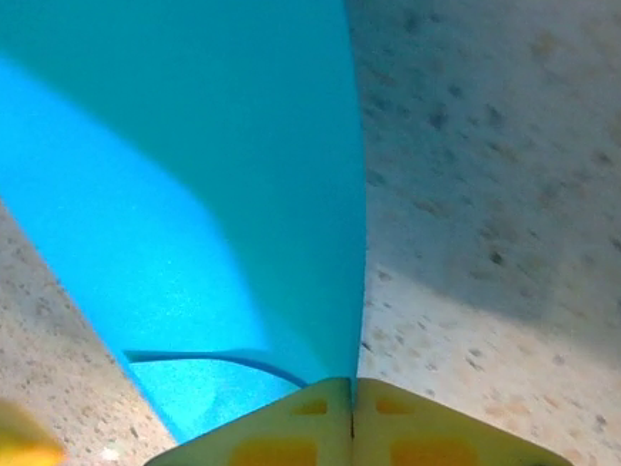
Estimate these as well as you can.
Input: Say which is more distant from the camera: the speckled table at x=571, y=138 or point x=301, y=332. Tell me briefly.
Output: As for the speckled table at x=571, y=138 and point x=301, y=332, the farther away is point x=301, y=332.
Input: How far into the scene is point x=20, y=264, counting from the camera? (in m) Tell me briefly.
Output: The camera sees point x=20, y=264 at a depth of 0.215 metres.
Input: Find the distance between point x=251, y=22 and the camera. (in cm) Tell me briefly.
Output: Measured from the camera, point x=251, y=22 is 9.2 centimetres away.
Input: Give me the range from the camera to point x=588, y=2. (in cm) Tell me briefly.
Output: The estimated depth of point x=588, y=2 from the camera is 7.4 centimetres.
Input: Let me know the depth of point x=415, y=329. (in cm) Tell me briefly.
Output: From the viewpoint of this photo, point x=415, y=329 is 11.7 centimetres away.
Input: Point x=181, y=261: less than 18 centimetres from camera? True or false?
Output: true
